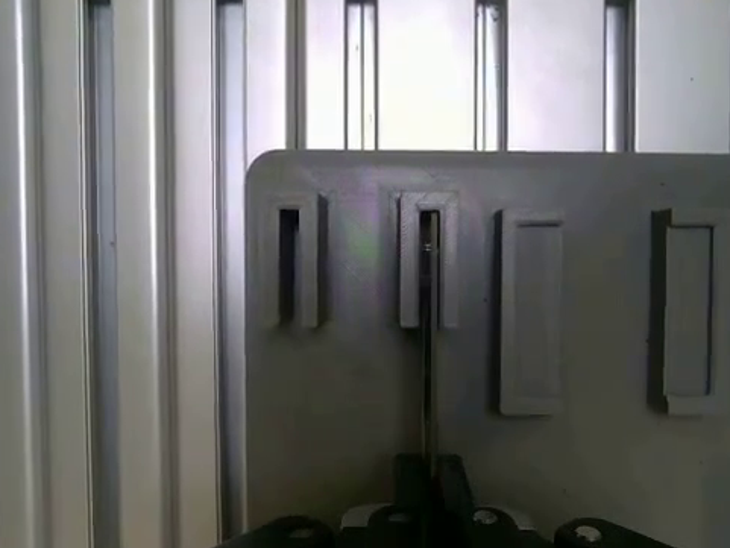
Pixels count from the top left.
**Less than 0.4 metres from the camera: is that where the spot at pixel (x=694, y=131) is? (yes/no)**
yes

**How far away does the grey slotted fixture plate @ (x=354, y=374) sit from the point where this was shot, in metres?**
0.175

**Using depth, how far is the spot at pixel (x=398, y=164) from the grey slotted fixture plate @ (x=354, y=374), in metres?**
0.062

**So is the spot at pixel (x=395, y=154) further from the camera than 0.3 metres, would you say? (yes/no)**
no

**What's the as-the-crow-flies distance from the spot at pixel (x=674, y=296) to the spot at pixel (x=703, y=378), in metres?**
0.025

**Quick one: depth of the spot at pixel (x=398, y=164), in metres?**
0.175

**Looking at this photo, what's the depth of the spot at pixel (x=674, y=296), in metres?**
0.166

